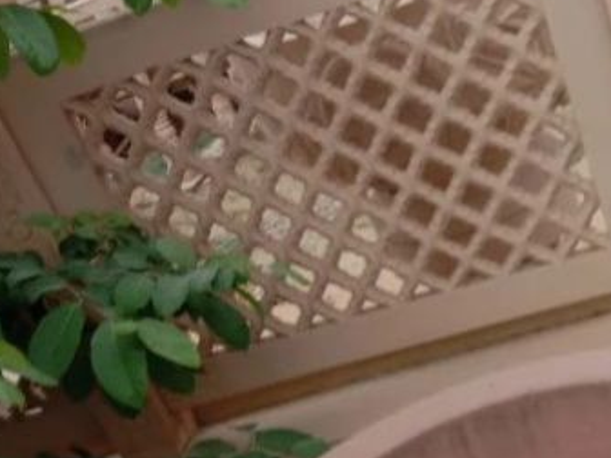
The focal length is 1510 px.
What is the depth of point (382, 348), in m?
1.97
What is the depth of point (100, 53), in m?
1.78
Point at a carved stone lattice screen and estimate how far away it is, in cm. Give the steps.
Pixel: (364, 149)
Edges: (95, 164), (579, 135)
Apparent span = √((579 - 95)² + (164 - 135)²) = 485 px
True span ≈ 60.7 cm
Depth = focal length · true span / apparent span = 1510 · 60.7 / 485 = 189.0 cm
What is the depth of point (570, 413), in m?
1.38
